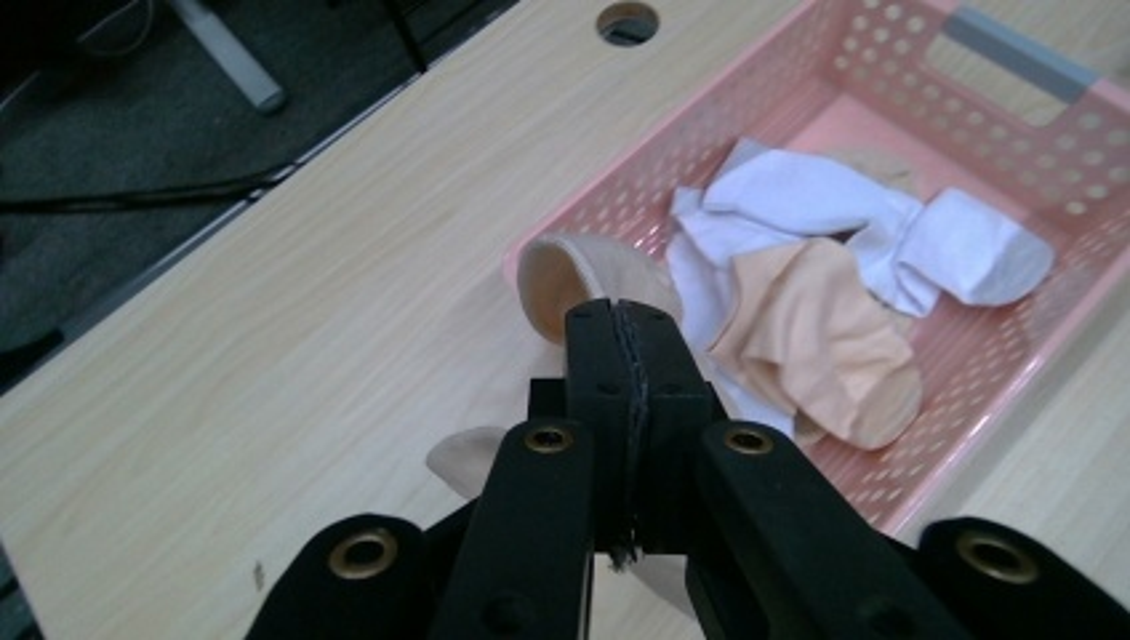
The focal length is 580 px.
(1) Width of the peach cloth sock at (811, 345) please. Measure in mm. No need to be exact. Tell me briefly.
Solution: Close to 82 millimeters.
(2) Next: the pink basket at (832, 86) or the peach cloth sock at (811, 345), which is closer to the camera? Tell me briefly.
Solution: Pretty sure it's the peach cloth sock.
